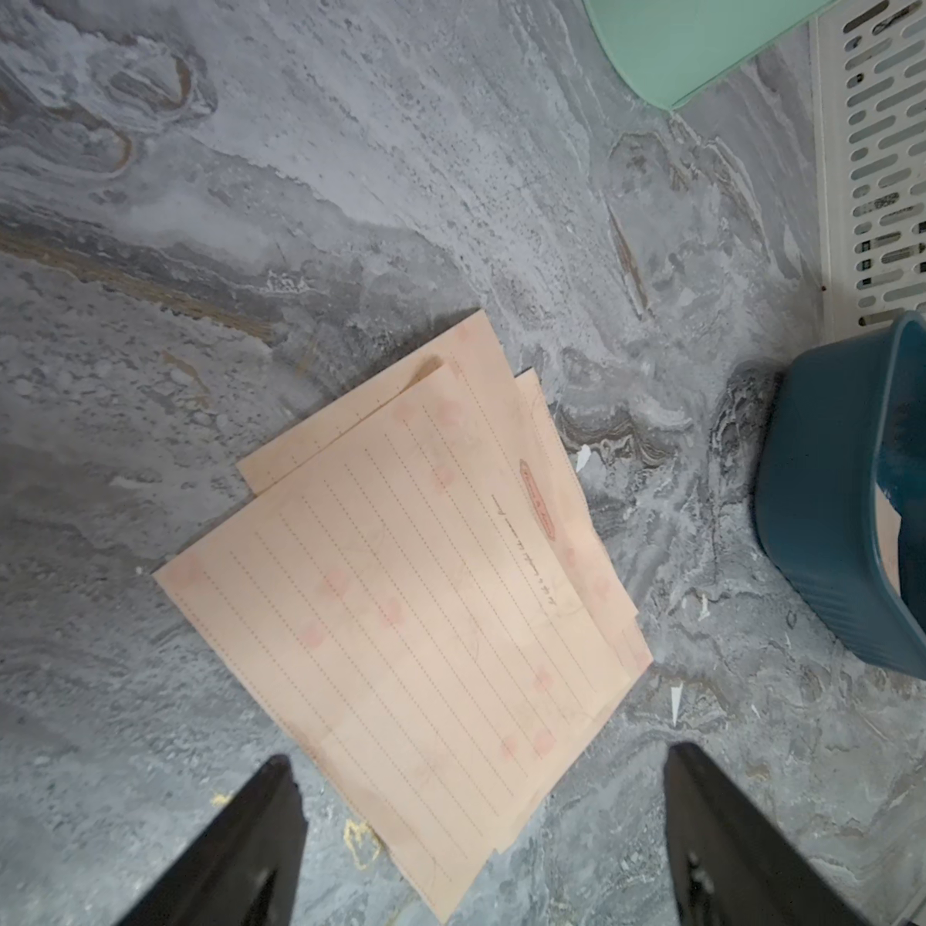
> How far in front of the tool tip does the tan stationery paper seen at (381, 596) sit along the gripper's axis, ignoring sideways offset?
2.8 in
> Give the lateral move that would center the gripper on the tan stationery paper seen at (381, 596).
left: 1.3 in
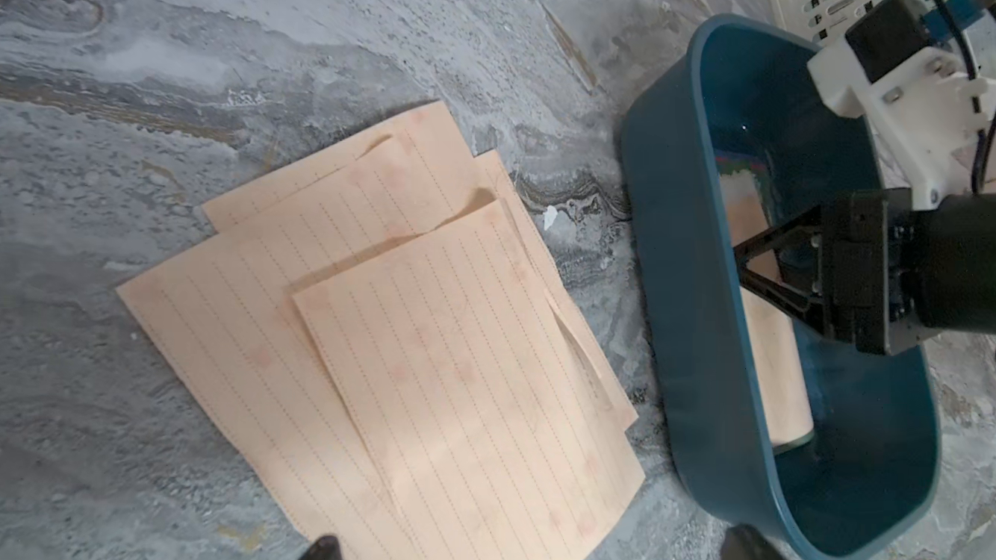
> How far in front of the tool tip does the tan lined sheet seen at (516, 476) sit along the gripper's axis, ignoring sideways offset?
3.4 in
> Give the lateral move that would center the gripper on the tan lined sheet seen at (516, 476).
left: 0.3 in
